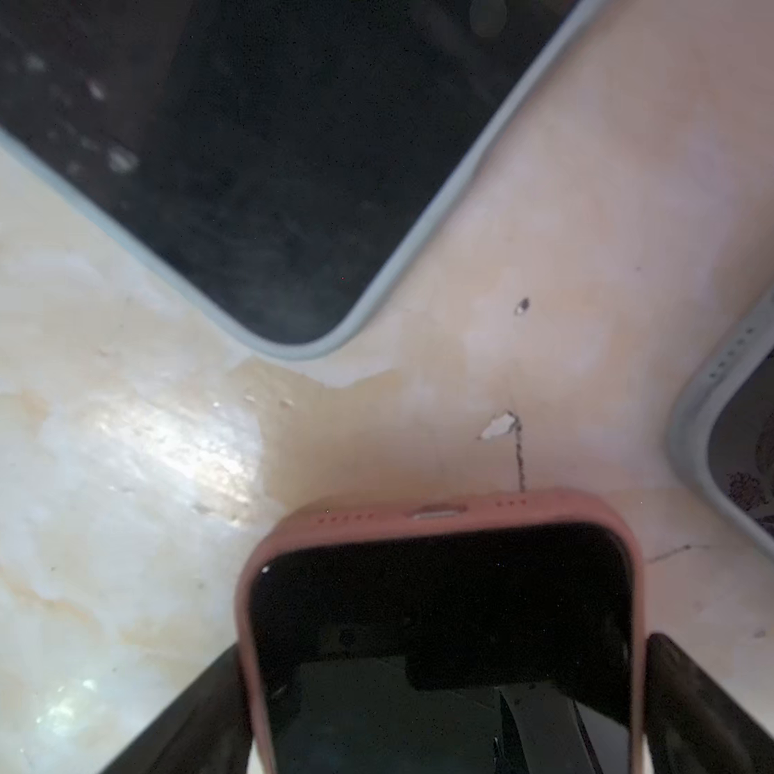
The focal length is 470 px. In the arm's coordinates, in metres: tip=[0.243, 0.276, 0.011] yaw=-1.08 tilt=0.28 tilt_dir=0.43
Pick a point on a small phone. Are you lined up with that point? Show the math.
Small phone: at (449, 670)
Spot straight below the gripper: (441, 662)
Gap right in the image: about 0.001 m
Gap up in the image: about 0.005 m
Image right, in the arm's axes = (cos(yaw), sin(yaw)) = (cos(-1.08), sin(-1.08)) = (0.471, -0.882)
Image up, in the arm's axes = (-sin(yaw), cos(yaw)) = (0.882, 0.471)
Move = gap right * image right + gap up * image up = 0.001 * (0.471, -0.882) + 0.005 * (0.882, 0.471) = (0.005, 0.001) m
Goal = tip + move = (0.243, 0.276) + (0.005, 0.001) = (0.248, 0.277) m
Distance to move = sqrt(0.005^2 + 0.001^2) = 0.005 m
Lined up (within 0.02 m)? 0.005 < 0.02, so yes
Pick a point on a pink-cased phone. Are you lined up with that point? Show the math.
Pink-cased phone: at (504, 511)
Spot straight below the gripper: (441, 662)
Gap right in the image: about 0.011 m
Gap up in the image: about 0.033 m
Image right, in the arm's axes = (cos(yaw), sin(yaw)) = (cos(-1.08), sin(-1.08)) = (0.471, -0.882)
Image up, in the arm's axes = (-sin(yaw), cos(yaw)) = (0.882, 0.471)
Move = gap right * image right + gap up * image up = 0.011 * (0.471, -0.882) + 0.033 * (0.882, 0.471) = (0.034, 0.006) m
Goal = tip + move = (0.243, 0.276) + (0.034, 0.006) = (0.277, 0.282) m
Distance to move = sqrt(0.034^2 + 0.006^2) = 0.035 m
Lined up (within 0.02 m)? 0.035 >= 0.02, so no
